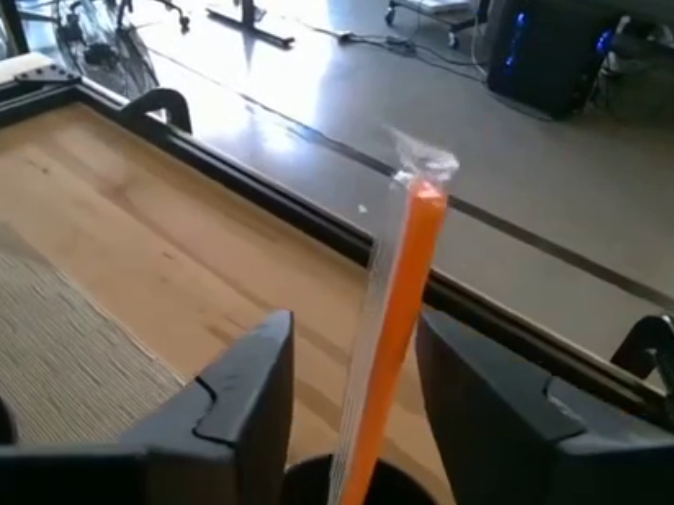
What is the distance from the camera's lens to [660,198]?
85.24 inches

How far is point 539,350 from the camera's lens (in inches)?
15.84

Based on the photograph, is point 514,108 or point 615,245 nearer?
point 615,245

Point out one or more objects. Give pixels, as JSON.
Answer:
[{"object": "orange straw", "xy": [388, 345]}]

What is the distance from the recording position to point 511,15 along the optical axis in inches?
103.59

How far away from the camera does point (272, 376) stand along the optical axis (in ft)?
0.250

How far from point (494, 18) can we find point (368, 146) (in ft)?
3.772

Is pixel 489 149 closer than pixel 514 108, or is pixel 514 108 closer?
pixel 489 149

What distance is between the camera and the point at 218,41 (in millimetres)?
3054

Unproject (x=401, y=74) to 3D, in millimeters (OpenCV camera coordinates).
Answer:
(349, -974, 2904)

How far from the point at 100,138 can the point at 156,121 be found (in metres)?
0.066

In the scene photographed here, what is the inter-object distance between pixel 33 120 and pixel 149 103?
0.146 metres

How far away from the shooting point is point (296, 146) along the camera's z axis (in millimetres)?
2229

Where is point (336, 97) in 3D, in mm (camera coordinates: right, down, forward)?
(-7, -770, 2625)

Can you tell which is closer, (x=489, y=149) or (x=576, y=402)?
(x=576, y=402)

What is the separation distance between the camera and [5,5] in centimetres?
227.7

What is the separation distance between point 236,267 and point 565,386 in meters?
0.401

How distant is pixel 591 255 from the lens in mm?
1861
